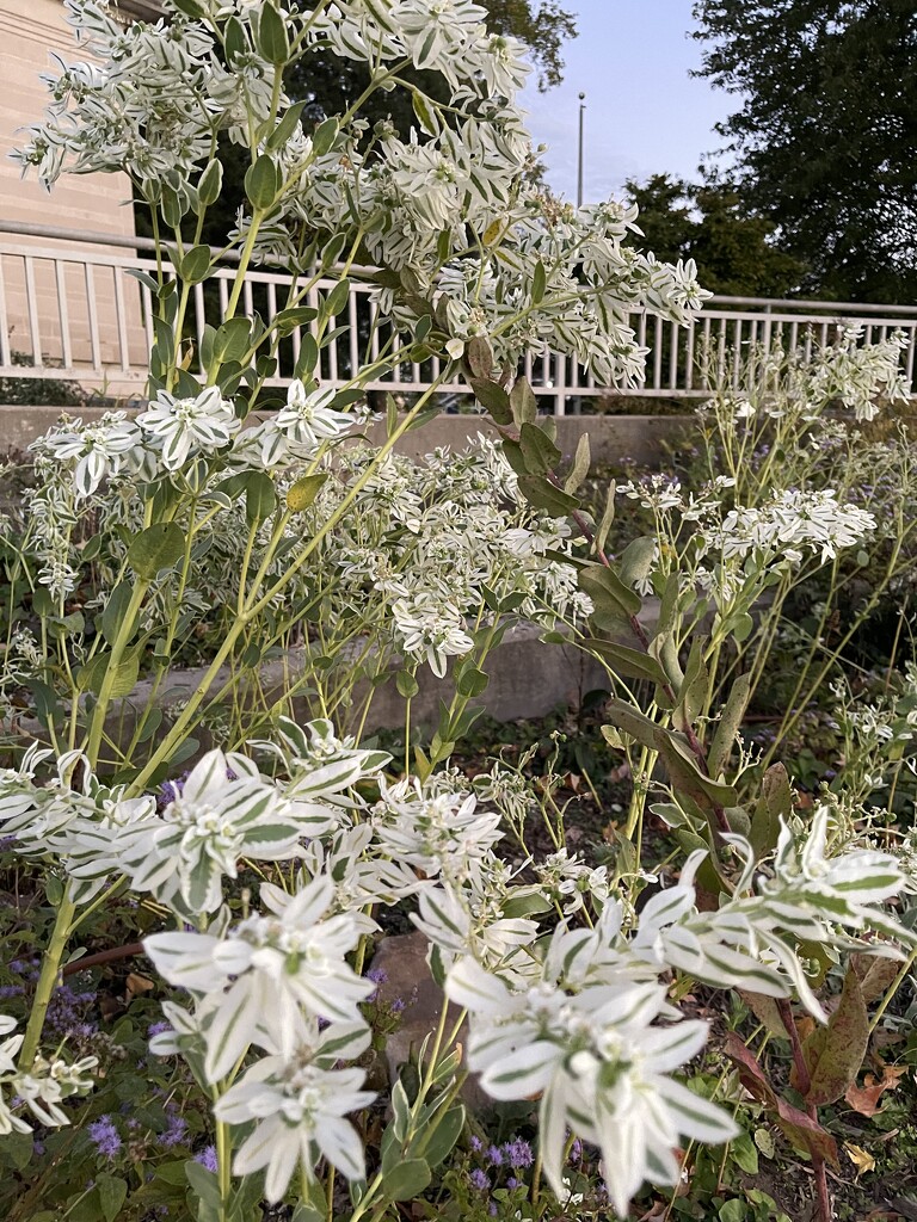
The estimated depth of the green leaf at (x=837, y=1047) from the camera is 74 centimetres.
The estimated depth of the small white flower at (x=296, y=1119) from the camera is 44 centimetres.
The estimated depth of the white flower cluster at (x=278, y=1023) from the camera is 42 centimetres.
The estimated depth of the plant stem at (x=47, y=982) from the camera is 68 centimetres.
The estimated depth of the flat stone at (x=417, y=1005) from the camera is 106 centimetres.
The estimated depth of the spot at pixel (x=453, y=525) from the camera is 102 centimetres.
